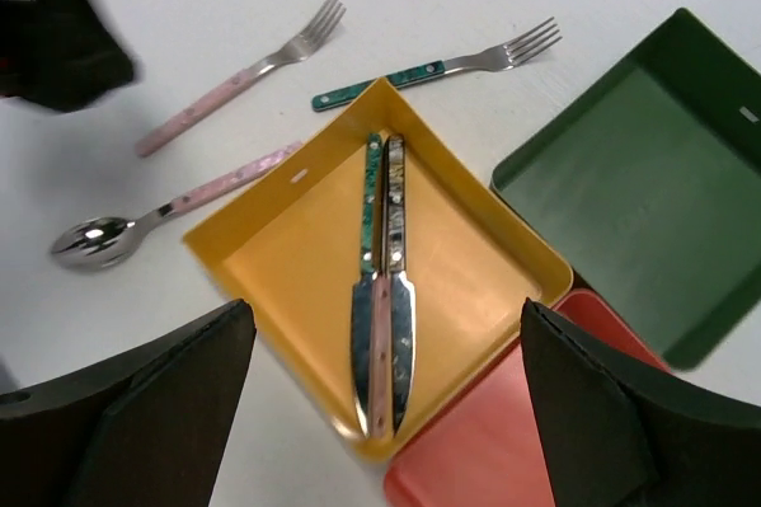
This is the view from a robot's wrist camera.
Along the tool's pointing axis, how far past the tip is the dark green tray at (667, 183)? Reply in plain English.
About 21.6 cm along the axis.
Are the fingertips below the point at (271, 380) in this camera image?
No.
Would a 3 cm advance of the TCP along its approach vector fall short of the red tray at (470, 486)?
no
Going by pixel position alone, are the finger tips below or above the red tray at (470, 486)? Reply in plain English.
In the camera image, the finger tips are above the red tray at (470, 486).
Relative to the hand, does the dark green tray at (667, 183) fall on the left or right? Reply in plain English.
Confirmed: right.
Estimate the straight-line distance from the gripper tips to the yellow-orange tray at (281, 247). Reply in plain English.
Estimated at 26.6 cm.
